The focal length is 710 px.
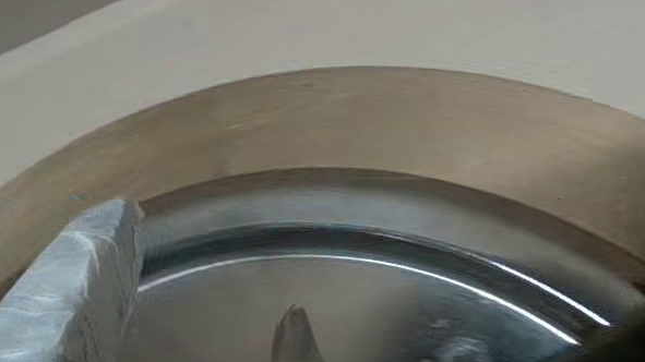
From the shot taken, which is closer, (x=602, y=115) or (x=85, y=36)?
(x=602, y=115)

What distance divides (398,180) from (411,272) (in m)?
0.02

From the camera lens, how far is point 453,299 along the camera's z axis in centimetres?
13.8

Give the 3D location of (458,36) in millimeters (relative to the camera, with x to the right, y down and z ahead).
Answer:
(32, -33, 164)

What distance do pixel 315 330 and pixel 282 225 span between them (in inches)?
0.94

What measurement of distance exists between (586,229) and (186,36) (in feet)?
0.36

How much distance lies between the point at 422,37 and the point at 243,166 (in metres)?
0.05

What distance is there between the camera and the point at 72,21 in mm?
198

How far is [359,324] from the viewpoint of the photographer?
14.3 centimetres

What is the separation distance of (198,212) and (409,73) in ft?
0.18

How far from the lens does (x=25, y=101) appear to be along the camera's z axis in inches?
7.64

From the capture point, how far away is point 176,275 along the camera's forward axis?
0.16 metres

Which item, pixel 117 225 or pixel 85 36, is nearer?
pixel 117 225

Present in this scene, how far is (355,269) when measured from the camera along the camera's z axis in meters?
0.15

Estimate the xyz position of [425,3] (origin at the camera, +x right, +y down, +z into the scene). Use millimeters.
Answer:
(25, -42, 170)

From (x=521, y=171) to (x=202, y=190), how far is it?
69 millimetres

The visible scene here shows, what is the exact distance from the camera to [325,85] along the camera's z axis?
0.16 m

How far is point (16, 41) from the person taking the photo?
0.653 ft

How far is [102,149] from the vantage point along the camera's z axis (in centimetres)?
17.2

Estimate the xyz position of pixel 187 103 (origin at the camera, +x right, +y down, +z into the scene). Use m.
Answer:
(-0.032, -0.018, 0.170)
